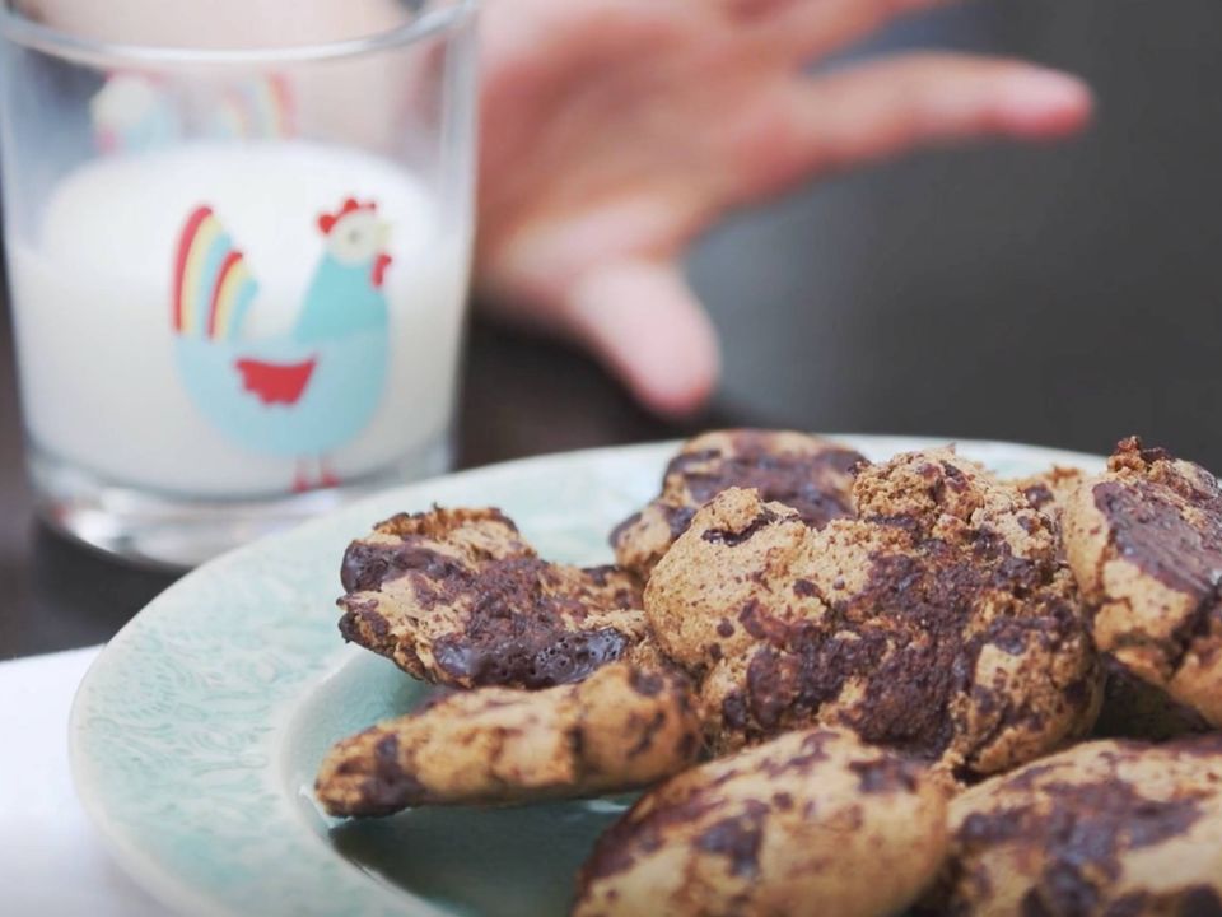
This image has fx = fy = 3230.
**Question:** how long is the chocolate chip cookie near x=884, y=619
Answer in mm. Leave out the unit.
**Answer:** 62

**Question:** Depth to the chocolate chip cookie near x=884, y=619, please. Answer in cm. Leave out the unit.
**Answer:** 45.0

